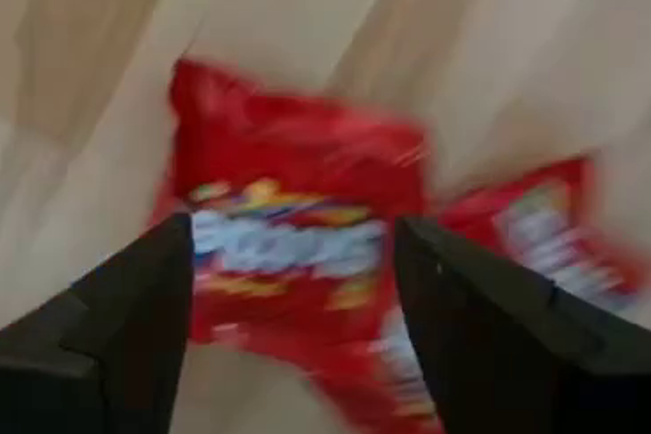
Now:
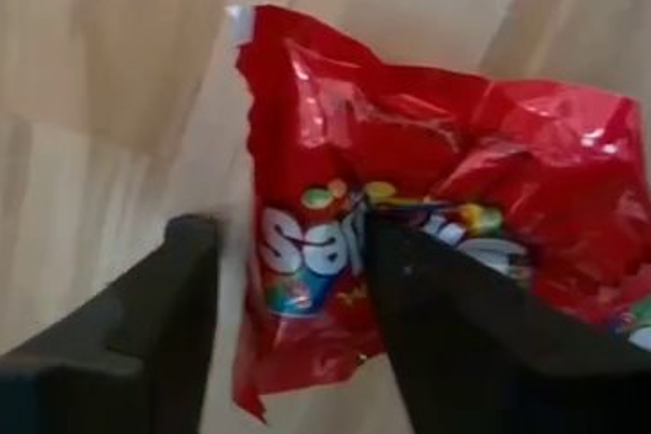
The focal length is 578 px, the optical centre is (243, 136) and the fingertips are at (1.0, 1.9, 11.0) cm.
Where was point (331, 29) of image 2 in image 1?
[227, 73]
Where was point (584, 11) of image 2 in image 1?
[396, 56]
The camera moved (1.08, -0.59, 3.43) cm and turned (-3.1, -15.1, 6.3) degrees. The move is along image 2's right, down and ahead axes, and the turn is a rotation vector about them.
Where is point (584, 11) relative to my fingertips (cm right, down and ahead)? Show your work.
Same point in image 1: (396, 56)
Lens distortion: too large to triangulate
Depth by eye ≈ 9.4 cm
Right of the camera = (x − centre x) × depth ÷ focal length = (584 − 243) × 9.4 ÷ 578 = 5.5 cm
Down from the camera = (y − centre y) × depth ÷ focal length = (11 − 136) × 9.4 ÷ 578 = -2.0 cm
Offset = (right, down, depth) − fingertips = (5.5, -2.0, 9.4) − (1.0, 1.9, 11.0) = (4.5, -3.9, -1.6) cm
Is that point where the fingertips would close? no
